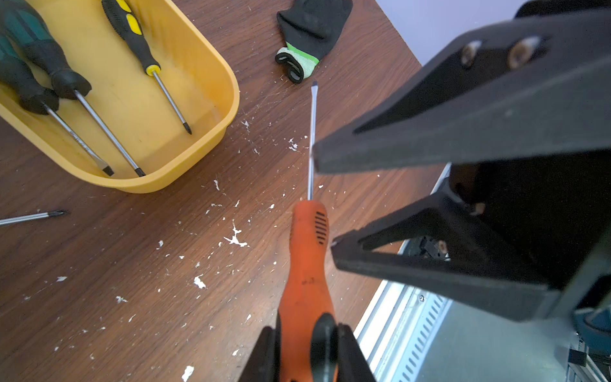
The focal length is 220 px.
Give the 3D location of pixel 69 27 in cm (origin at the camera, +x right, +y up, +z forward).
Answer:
(-24.7, 16.0, 23.9)

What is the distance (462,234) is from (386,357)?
289 mm

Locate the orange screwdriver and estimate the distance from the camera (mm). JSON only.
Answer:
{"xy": [306, 261], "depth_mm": 87}

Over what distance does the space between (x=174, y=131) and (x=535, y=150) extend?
0.972 feet

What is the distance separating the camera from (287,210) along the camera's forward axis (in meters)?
0.29

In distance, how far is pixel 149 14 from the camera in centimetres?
25.4

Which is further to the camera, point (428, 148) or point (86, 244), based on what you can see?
point (86, 244)

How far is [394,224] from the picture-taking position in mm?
110

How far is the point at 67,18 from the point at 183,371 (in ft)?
1.19

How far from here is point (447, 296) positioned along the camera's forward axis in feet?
0.28

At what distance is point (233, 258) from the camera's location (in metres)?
0.25

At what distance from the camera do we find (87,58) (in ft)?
0.78

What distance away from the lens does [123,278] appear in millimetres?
207

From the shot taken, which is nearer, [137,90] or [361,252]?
[361,252]

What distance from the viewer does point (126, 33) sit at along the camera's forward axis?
0.24m

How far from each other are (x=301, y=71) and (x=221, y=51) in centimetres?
11.3

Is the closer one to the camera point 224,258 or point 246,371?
point 246,371

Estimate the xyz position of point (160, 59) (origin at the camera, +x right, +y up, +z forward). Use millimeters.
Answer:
(-174, 147, 270)
